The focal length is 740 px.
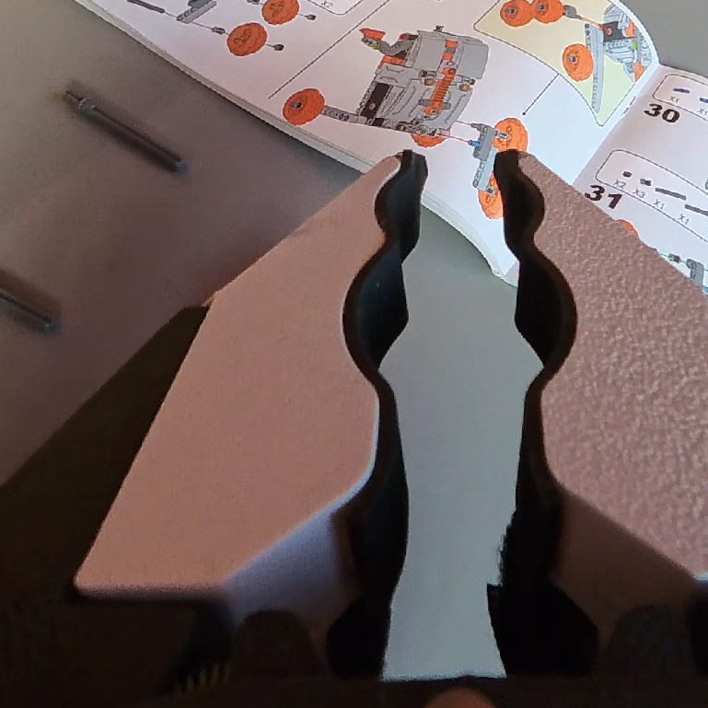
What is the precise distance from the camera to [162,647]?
68 millimetres

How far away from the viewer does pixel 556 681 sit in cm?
5.7

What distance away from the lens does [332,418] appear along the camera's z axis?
3.27 inches

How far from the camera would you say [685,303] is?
90 millimetres

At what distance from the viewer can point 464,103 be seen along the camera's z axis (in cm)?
22.7
